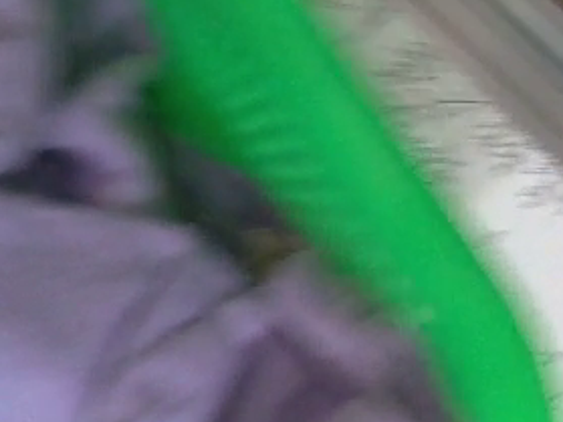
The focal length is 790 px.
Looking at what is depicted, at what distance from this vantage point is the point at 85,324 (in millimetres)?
196

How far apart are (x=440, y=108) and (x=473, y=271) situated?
106mm

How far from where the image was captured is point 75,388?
0.19 metres

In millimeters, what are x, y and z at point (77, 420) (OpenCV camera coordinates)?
(-46, 48, 187)

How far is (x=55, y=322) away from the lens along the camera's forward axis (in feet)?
0.64

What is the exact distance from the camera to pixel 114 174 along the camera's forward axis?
0.699 ft

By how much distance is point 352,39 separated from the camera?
0.24m

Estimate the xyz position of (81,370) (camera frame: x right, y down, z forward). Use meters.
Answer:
(-0.046, 0.037, 0.191)

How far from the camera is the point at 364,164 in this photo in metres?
0.16

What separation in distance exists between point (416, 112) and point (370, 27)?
3.1 cm

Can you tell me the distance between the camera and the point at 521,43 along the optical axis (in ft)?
0.77

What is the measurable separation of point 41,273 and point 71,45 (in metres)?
0.07

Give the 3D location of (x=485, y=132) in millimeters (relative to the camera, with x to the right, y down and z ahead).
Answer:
(63, -24, 237)

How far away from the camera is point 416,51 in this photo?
0.793 feet

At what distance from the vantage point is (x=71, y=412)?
7.41 inches
